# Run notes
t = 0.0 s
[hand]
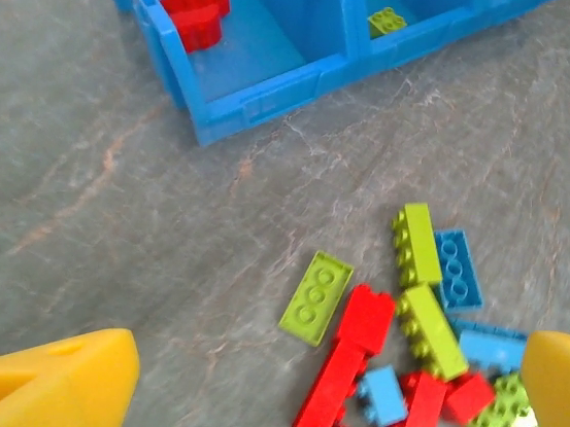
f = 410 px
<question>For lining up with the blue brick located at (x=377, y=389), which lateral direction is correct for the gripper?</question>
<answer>right</answer>
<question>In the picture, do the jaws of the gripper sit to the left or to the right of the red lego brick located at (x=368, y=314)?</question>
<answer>left</answer>
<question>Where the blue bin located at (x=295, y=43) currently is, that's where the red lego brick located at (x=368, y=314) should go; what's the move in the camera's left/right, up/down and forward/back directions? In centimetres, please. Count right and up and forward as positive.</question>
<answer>-6.0, +23.9, +13.3</answer>
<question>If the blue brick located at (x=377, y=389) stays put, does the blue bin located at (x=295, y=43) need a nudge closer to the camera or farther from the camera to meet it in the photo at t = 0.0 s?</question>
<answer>closer</answer>
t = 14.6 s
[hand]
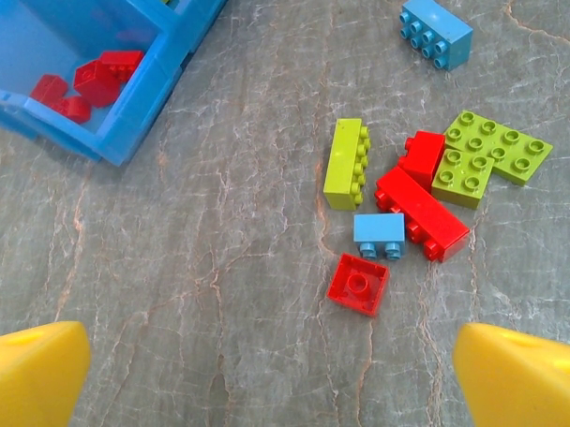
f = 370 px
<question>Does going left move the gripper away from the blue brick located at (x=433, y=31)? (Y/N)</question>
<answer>Y</answer>
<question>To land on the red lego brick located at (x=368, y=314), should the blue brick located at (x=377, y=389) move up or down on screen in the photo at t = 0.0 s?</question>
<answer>up</answer>
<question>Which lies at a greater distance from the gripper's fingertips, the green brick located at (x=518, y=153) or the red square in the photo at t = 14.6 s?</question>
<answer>green brick</answer>
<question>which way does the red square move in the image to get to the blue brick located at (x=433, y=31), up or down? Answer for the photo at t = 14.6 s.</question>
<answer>up</answer>
